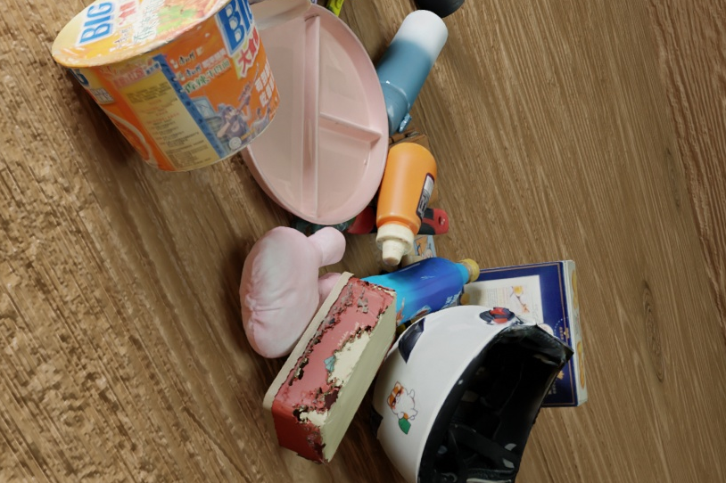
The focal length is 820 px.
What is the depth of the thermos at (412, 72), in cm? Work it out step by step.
Edges: (443, 20), (389, 135)
Physical size across the line of sight: about 15.9 cm
Size in the image = sqrt((443 - 389)^2 + (135 - 20)^2) = 127 px
Depth = focal length * physical size / size in the image = 820 * 15.9 / 127 = 102.7 cm
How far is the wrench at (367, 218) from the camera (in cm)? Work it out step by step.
Edges: (291, 220), (448, 220)
Physical size across the line of sight: about 17.9 cm
Size in the image = 448 - 291 = 157 px
Depth = focal length * physical size / size in the image = 820 * 17.9 / 157 = 93.5 cm
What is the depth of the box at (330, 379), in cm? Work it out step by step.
Edges: (372, 283), (287, 449)
Physical size across the line of sight: about 17.7 cm
Size in the image = sqrt((372 - 287)^2 + (449 - 283)^2) = 186 px
Depth = focal length * physical size / size in the image = 820 * 17.7 / 186 = 78.0 cm
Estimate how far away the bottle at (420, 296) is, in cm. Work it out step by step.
Edges: (362, 279), (479, 268)
Physical size across the line of sight: about 13.7 cm
Size in the image = sqrt((479 - 362)^2 + (279 - 268)^2) = 118 px
Depth = focal length * physical size / size in the image = 820 * 13.7 / 118 = 95.2 cm
